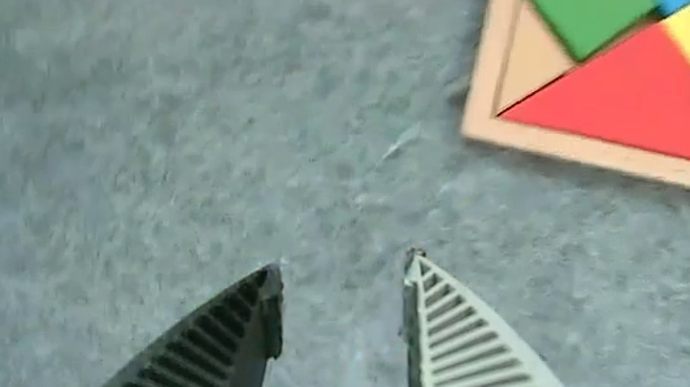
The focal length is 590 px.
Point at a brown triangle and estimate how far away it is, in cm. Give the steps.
Pixel: (537, 59)
Opposite edges: (508, 55), (568, 69)
Size in pixels = √((568 - 508)² + (69 - 55)²) = 62 px
Real size ≈ 2.3 cm
Distance from the camera = focal length × real size / size in pixels = 590 × 2.3 / 62 = 21.9 cm
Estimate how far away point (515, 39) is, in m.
0.233
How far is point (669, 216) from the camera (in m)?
0.223
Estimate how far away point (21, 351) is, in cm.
26.0
